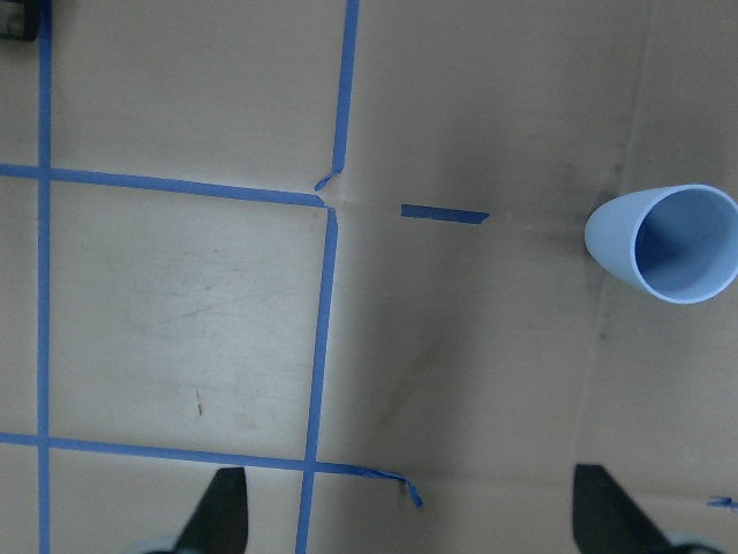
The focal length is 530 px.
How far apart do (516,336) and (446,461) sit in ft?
0.428

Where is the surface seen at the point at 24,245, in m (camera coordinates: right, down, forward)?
(-0.294, -0.026, 0.448)

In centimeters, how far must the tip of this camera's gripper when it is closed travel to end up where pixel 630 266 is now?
25.9

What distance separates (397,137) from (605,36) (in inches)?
7.27

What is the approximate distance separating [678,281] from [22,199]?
0.523m

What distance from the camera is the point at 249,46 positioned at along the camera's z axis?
16.69 inches

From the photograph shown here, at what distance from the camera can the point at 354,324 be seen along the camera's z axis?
46.3 centimetres

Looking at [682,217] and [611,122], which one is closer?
[682,217]

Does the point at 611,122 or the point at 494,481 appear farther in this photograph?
the point at 494,481

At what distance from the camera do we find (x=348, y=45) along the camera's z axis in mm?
425

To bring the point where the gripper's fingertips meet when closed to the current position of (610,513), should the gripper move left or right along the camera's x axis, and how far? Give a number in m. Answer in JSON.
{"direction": "right", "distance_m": 0.043}

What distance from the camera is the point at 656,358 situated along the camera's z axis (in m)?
0.472

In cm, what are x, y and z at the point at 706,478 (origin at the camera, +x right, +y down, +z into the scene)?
(30.8, 18.7, 49.2)

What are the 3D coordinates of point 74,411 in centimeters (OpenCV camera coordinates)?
(-26.6, 12.0, 47.3)

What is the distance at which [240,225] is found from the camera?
44.8 centimetres

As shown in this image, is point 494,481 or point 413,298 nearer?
point 413,298

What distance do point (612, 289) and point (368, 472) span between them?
0.890 ft

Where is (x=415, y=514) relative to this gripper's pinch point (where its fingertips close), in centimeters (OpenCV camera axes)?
(2.7, 16.2, 33.3)

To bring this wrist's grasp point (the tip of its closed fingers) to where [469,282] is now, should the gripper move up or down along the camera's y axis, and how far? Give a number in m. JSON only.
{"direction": "up", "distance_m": 0.053}

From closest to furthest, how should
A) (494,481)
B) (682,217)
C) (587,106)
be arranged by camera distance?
(682,217) < (587,106) < (494,481)

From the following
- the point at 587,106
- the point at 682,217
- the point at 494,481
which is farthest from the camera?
the point at 494,481

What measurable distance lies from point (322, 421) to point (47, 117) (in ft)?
1.122

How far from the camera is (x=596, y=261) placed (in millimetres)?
441

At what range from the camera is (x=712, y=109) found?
436 millimetres

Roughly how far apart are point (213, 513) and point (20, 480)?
48.2cm

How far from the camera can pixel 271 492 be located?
488mm

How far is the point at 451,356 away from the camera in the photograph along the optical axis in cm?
46.9
